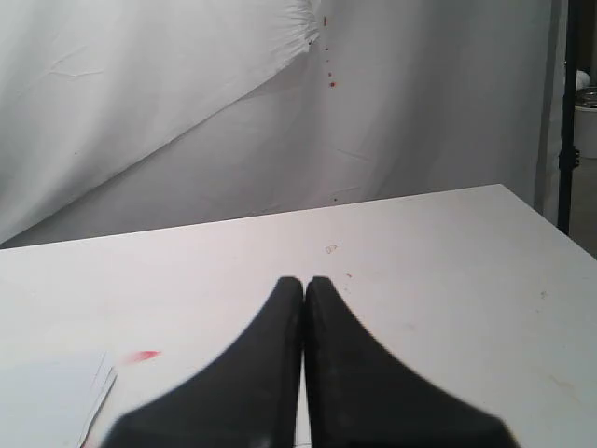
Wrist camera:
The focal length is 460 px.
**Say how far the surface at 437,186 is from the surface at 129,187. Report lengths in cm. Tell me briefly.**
They're about 65.7 centimeters apart.

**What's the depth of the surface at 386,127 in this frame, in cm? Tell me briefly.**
Approximately 93.9 centimeters.

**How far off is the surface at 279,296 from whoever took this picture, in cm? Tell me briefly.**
Looks like 10.3 centimeters.

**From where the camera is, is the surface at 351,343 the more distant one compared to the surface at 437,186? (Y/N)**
N

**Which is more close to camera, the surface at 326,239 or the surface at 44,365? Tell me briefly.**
The surface at 44,365 sits closer.

